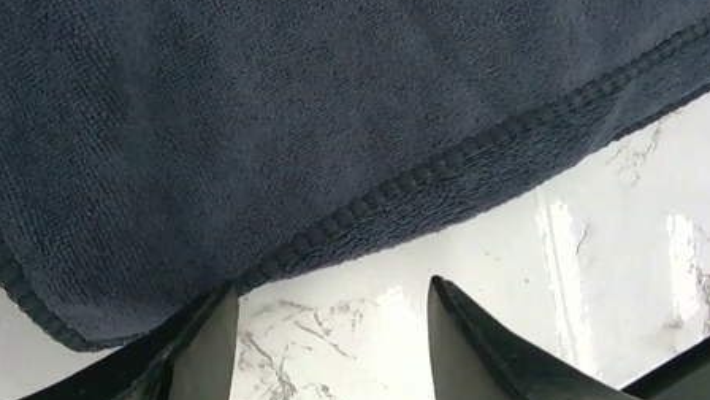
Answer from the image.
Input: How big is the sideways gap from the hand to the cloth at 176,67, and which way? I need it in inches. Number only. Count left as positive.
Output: 1.3
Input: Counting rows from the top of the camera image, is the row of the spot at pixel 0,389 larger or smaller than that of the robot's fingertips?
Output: larger
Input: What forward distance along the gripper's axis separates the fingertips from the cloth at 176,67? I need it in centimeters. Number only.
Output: 2.7
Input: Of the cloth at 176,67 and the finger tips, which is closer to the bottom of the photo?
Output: the finger tips
